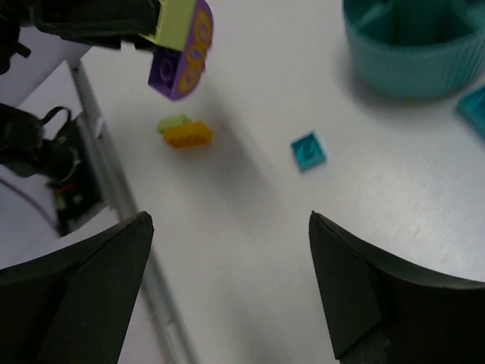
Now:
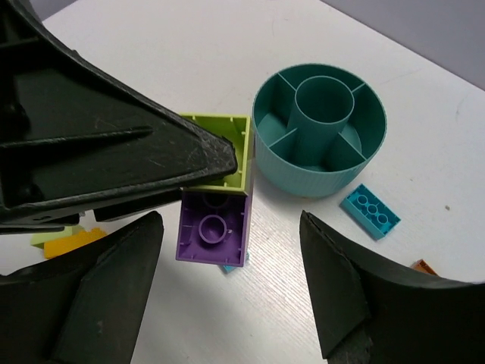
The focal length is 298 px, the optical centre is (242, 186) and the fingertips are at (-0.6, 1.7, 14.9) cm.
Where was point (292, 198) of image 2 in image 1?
[391, 100]
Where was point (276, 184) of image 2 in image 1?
[371, 82]
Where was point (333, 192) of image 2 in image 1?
[448, 92]
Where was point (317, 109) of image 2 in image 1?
out of view
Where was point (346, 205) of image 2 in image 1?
[463, 108]
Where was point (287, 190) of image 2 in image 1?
[385, 90]
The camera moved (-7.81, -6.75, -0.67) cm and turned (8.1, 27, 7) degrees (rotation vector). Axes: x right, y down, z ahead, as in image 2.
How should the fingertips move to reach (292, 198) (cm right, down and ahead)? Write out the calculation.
Same point in image 1: (391, 100)
Lens distortion: small
With the camera's turn undone = (391, 100) rotated by (-8.1, -27, -7) degrees = (231, 144)
Disparity in x = 231 - 292 = -61 px
Pixels from centre = 231 - 242 = -11 px
Depth = (focal length · move right - pixels from centre · move ahead) / disparity = (298 · (-7.81) - (-11) · (-0.67)) / (-61) = (-2327.38 - 7.37) / (-61) = -2334.75 / (-61) = 38.3 cm
Right of the camera = (x - centre x) · depth / focal length = (292 - 242) · 38.3 / 298 = 6.4 cm
Down from the camera = (y - centre y) · depth / focal length = (198 - 186) · 38.3 / 298 = 1.5 cm
Offset = (right, down, depth) - fingertips = (6.4, 1.5, 38.3) - (-0.6, 1.7, 14.9) = (7.0, -0.2, 23.4) cm
Between the fingers? no
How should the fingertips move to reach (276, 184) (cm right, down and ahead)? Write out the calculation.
Same point in image 1: (371, 82)
Lens distortion: small
With the camera's turn undone = (371, 82) rotated by (-8.1, -27, -7) degrees = (212, 128)
Disparity in x = 212 - 276 = -64 px
Pixels from centre = 212 - 242 = -30 px
Depth = (focal length · move right - pixels from centre · move ahead) / disparity = (298 · (-7.81) - (-30) · (-0.67)) / (-64) = (-2327.38 - 20.1) / (-64) = -2347.48 / (-64) = 36.7 cm
Right of the camera = (x - centre x) · depth / focal length = (276 - 242) · 36.7 / 298 = 4.2 cm
Down from the camera = (y - centre y) · depth / focal length = (184 - 186) · 36.7 / 298 = -0.2 cm
Offset = (right, down, depth) - fingertips = (4.2, -0.2, 36.7) - (-0.6, 1.7, 14.9) = (4.8, -1.9, 21.8) cm
Between the fingers? no
